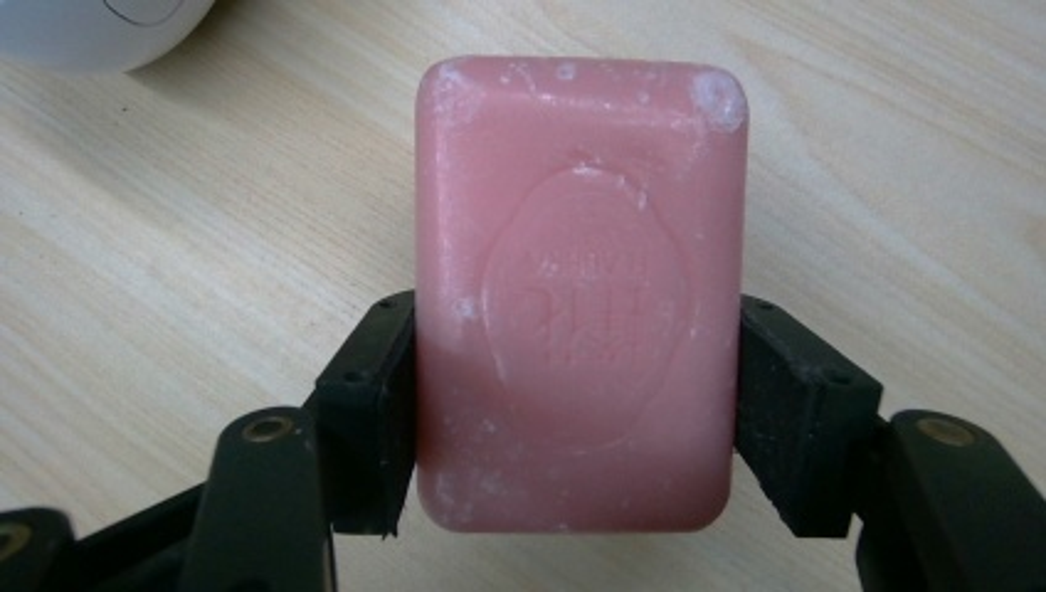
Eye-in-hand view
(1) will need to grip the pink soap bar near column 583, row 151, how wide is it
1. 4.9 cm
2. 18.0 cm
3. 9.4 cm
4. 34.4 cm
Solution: 1
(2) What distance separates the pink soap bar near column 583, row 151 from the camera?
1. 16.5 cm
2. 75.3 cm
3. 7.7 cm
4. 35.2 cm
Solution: 3
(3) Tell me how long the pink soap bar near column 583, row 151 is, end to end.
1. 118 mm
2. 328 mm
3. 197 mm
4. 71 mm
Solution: 4
